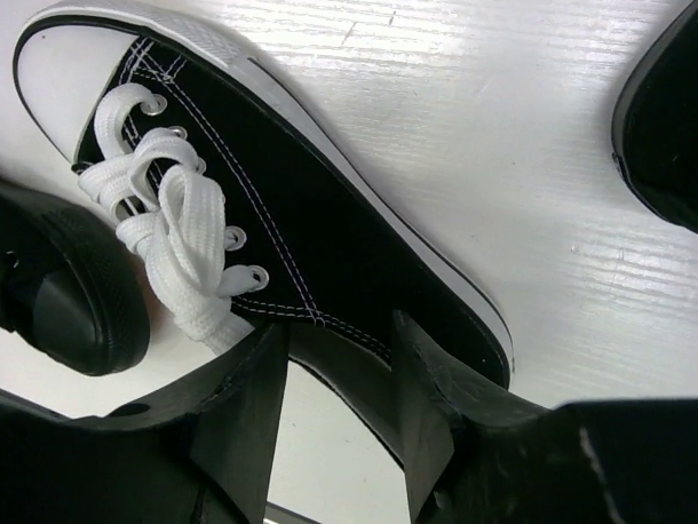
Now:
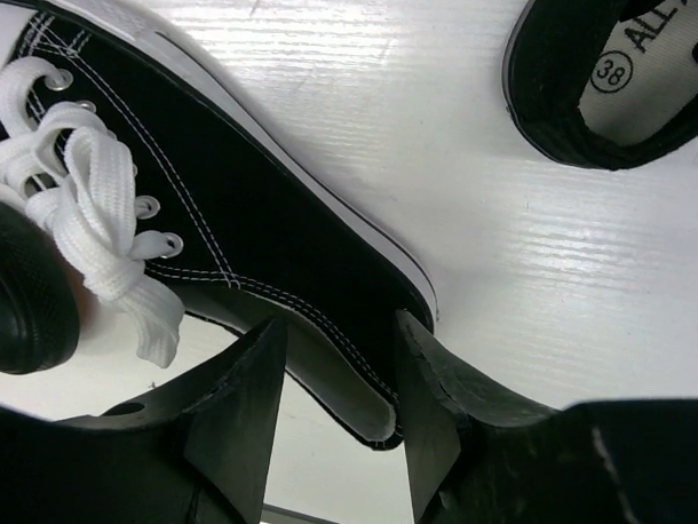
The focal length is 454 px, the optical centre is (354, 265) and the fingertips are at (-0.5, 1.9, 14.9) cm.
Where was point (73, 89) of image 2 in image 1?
[167, 114]
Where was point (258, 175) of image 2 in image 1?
[340, 209]
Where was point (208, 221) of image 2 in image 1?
[294, 254]
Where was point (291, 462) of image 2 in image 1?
[344, 486]
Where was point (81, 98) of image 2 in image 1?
[174, 124]
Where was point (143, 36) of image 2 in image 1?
[236, 62]
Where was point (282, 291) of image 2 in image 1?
[363, 332]
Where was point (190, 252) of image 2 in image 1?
[276, 286]
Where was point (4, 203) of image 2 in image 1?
[90, 212]
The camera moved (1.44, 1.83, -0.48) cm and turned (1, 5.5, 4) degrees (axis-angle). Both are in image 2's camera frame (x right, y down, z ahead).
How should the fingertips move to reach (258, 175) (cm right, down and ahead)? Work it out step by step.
Same point in image 1: (340, 209)
Lens distortion: small
Corrected for the turn = (340, 209) rotated by (-1, -5.5, -4) degrees = (293, 219)
Parallax in y = 219 - 175 = 44 px
Pixels from centre = 219 - 265 = -46 px
Depth = (focal length * move down - pixels from centre * move ahead) / parallax = (454 * 1.83 - (-46) * (-0.48)) / 44 = (830.82 - 22.08) / 44 = 808.74 / 44 = 18.4 cm
Right of the camera = (x - centre x) * depth / focal length = (258 - 354) * 18.4 / 454 = -3.9 cm
Down from the camera = (y - centre y) * depth / focal length = (175 - 265) * 18.4 / 454 = -3.6 cm
Offset = (right, down, depth) - fingertips = (-3.9, -3.6, 18.4) - (-0.5, 1.9, 14.9) = (-3.4, -5.5, 3.5) cm
Would the fingertips close on that exact spot? no
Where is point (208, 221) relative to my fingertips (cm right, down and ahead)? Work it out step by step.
Same point in image 1: (294, 254)
Lens distortion: small
Corrected for the turn = (294, 254) rotated by (-1, -5.5, -4) degrees = (249, 268)
Parallax in y = 268 - 221 = 47 px
Pixels from centre = 268 - 265 = 3 px
Depth = (focal length * move down - pixels from centre * move ahead) / parallax = (454 * 1.83 - 3 * (-0.48)) / 47 = (830.82 - (-1.44)) / 47 = 832.26 / 47 = 17.7 cm
Right of the camera = (x - centre x) * depth / focal length = (208 - 354) * 17.7 / 454 = -5.7 cm
Down from the camera = (y - centre y) * depth / focal length = (221 - 265) * 17.7 / 454 = -1.7 cm
Offset = (right, down, depth) - fingertips = (-5.7, -1.7, 17.7) - (-0.5, 1.9, 14.9) = (-5.2, -3.6, 2.8) cm
Would the fingertips close on that exact spot? no
